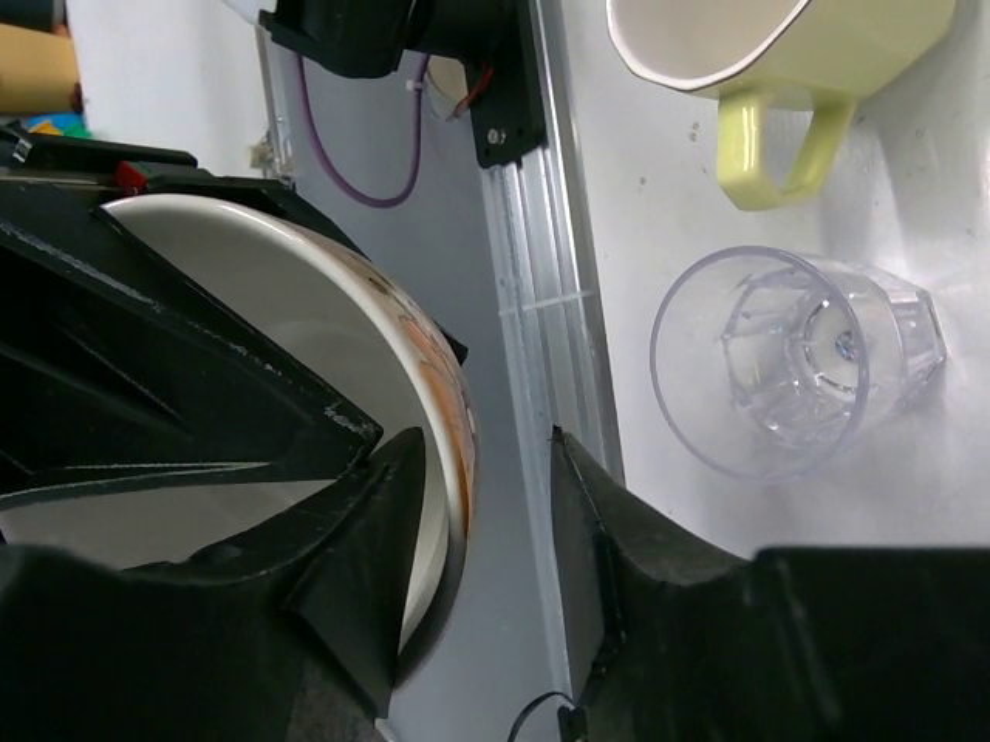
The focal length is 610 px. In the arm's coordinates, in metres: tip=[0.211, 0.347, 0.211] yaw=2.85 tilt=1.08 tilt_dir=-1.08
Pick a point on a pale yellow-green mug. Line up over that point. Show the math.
Pale yellow-green mug: at (758, 54)
Where the gripper would land: (485, 443)
Offset right in the image ≈ 0.013 m
Offset up in the image ≈ 0.101 m
Image right, in the arm's axes = (cos(yaw), sin(yaw)) = (cos(2.85), sin(2.85)) = (-0.958, 0.287)
Image up, in the arm's axes = (-sin(yaw), cos(yaw)) = (-0.287, -0.958)
Move = offset right × image right + offset up × image up = 0.013 × (-0.958, 0.287) + 0.101 × (-0.287, -0.958) = (-0.041, -0.093) m
Goal = tip + move = (0.211, 0.347) + (-0.041, -0.093) = (0.170, 0.254) m
Length of the move = √((-0.041)² + (-0.093)²) = 0.102 m
Lined up already (within 0.02 m)? 0.102 ≥ 0.02, so no
